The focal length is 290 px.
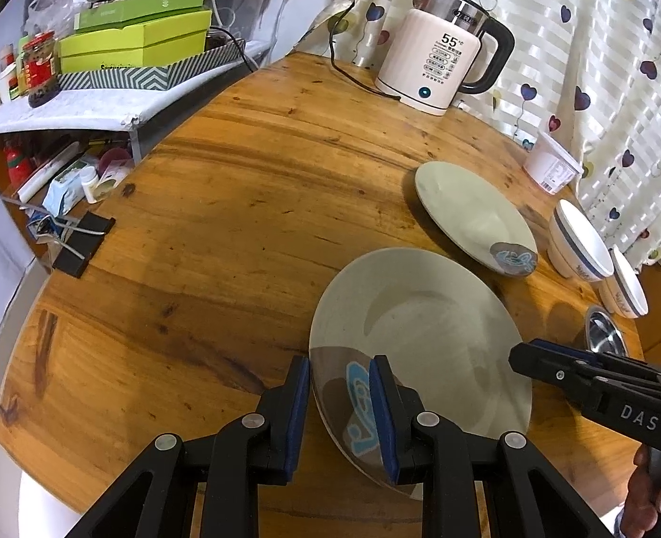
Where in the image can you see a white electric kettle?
(439, 58)

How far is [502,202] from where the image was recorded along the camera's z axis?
283mm

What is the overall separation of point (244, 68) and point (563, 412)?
0.721 metres

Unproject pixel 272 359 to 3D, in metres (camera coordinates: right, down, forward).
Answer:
(-0.030, 0.047, 0.144)

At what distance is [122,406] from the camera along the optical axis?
0.106 meters

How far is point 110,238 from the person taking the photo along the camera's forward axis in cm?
15.6

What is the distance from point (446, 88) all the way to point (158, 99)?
44.3cm

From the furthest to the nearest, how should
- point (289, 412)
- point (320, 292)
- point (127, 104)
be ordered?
point (127, 104) > point (320, 292) > point (289, 412)

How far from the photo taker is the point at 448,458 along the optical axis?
56mm

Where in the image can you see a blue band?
[574, 246]

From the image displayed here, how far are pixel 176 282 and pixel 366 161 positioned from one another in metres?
0.209

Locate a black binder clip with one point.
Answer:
[83, 243]

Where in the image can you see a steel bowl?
(607, 335)

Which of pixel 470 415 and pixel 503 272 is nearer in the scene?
pixel 470 415

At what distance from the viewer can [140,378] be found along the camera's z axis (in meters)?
0.118

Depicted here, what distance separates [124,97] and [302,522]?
1.563ft

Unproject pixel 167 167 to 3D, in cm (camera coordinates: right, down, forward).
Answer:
(-13.6, -8.7, 20.5)

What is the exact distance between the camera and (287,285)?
0.172 m

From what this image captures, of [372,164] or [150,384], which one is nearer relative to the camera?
[150,384]

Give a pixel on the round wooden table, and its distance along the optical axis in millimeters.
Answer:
(225, 219), 189 millimeters

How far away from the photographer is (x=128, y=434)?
0.099m

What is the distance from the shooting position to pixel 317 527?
98 mm
